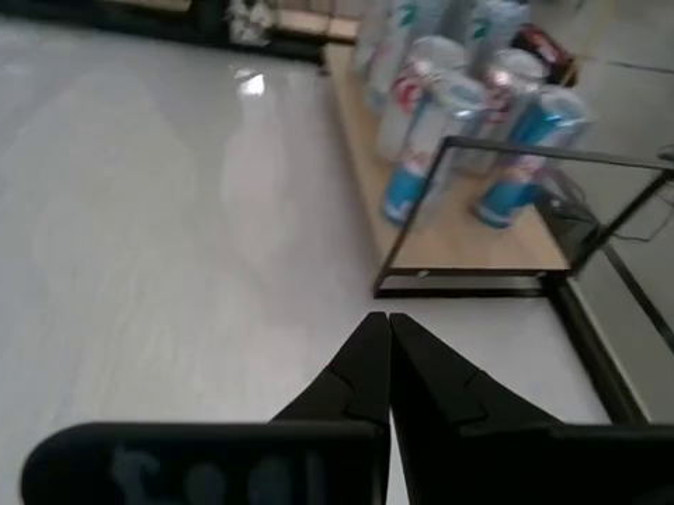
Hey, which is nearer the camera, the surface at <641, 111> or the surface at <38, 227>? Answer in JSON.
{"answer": "surface at <38, 227>"}
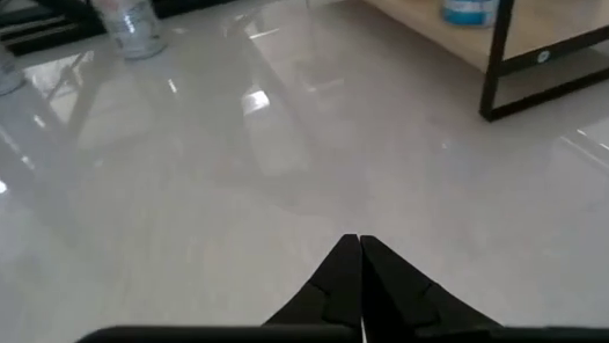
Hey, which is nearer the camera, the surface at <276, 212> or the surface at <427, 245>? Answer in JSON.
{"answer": "surface at <427, 245>"}
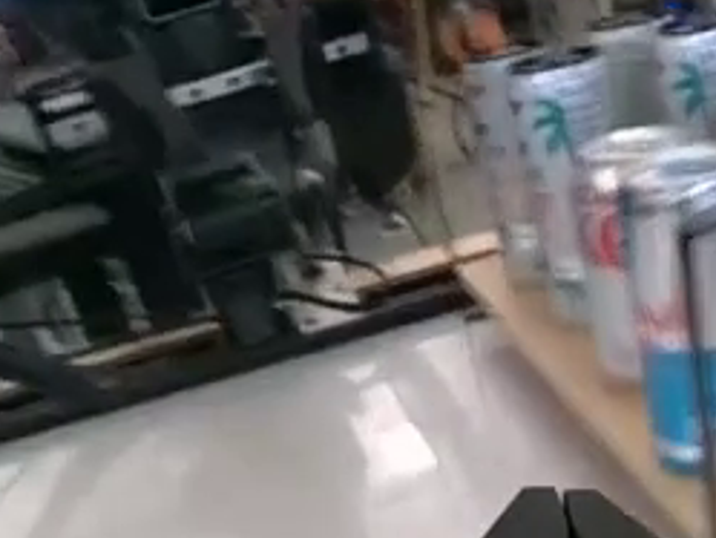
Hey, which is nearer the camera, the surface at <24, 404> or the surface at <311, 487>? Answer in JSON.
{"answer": "surface at <311, 487>"}
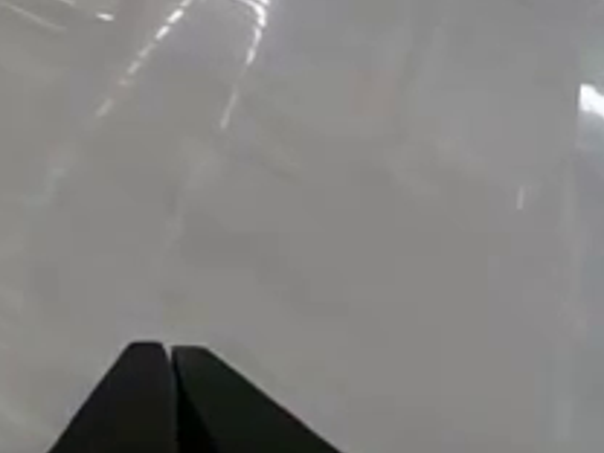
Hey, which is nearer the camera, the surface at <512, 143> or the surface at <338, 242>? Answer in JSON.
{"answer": "surface at <338, 242>"}
